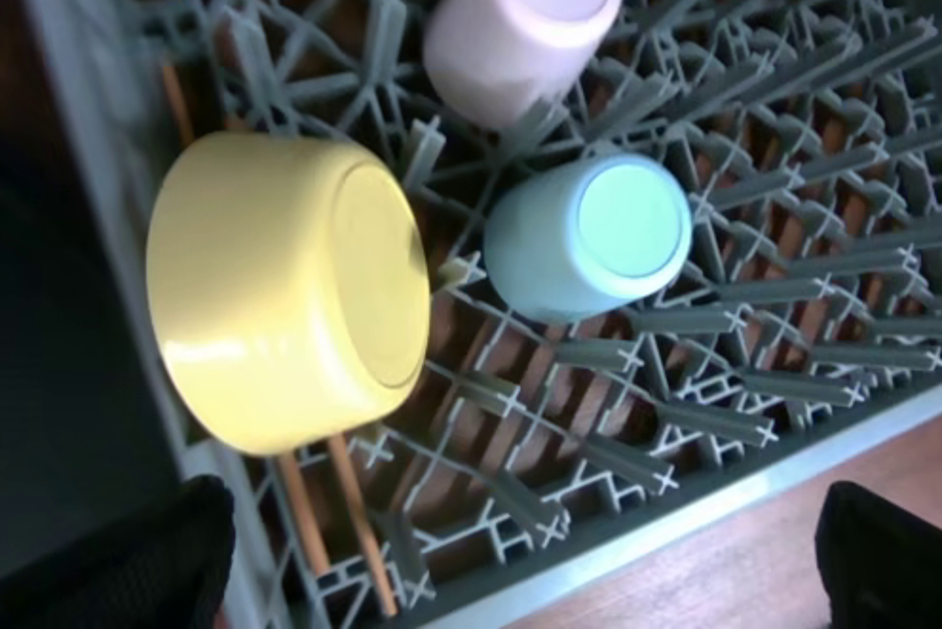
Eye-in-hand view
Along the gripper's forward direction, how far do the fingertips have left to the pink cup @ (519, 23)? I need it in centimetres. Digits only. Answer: 18.9
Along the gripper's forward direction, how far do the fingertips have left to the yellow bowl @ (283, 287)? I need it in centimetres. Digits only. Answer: 8.6
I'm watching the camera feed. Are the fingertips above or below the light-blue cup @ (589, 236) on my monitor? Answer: Below
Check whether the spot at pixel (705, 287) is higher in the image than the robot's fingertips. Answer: Yep
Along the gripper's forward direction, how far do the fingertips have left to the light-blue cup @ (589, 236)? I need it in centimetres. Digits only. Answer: 14.9
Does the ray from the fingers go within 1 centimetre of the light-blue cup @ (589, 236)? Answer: Nope
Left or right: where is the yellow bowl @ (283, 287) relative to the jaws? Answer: left
